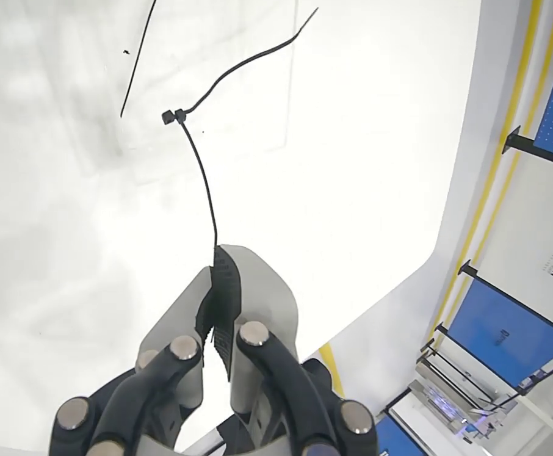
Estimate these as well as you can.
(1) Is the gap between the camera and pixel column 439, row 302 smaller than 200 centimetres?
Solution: No
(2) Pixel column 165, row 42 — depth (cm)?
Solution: 15.1 centimetres
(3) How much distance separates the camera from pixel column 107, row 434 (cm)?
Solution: 5.2 centimetres
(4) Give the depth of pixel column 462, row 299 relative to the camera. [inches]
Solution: 133.5 inches
